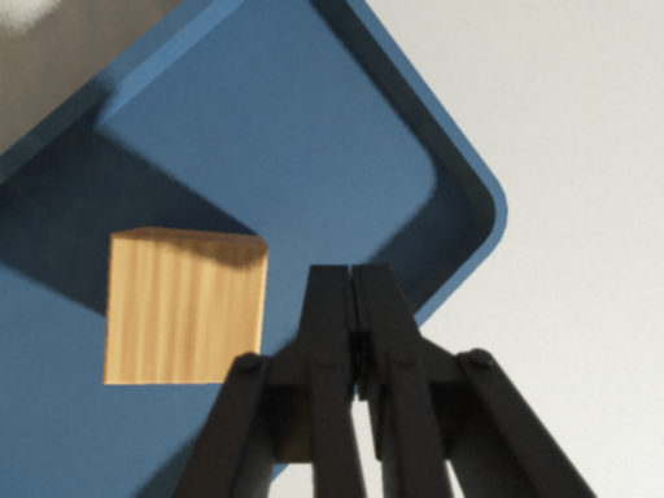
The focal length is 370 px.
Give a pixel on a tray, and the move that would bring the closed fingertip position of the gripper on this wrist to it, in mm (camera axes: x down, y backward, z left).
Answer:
[225, 157], offset (-58, -56, 56)

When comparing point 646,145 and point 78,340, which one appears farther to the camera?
point 646,145

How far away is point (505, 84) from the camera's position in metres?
0.210

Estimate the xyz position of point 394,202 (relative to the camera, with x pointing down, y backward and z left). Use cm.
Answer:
(-2.5, -19.8, -3.4)

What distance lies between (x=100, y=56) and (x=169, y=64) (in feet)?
0.096

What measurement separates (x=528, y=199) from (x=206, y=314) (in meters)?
0.192

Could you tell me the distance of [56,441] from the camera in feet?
0.563

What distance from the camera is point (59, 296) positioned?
166 millimetres

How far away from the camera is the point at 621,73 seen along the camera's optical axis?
227 millimetres

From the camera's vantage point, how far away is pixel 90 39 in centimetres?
16.1

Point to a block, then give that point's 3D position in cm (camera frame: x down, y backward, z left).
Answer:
(182, 304), at (1.9, -12.9, 5.2)

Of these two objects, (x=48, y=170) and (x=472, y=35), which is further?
(x=472, y=35)

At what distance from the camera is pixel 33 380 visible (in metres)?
0.167

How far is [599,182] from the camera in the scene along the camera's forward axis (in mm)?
232

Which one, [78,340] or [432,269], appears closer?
[78,340]

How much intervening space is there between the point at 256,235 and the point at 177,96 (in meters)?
0.072

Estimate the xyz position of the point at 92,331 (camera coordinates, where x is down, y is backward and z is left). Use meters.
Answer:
(0.038, -0.170, 0.110)

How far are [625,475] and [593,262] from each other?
0.161 m

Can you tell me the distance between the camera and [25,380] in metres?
0.166
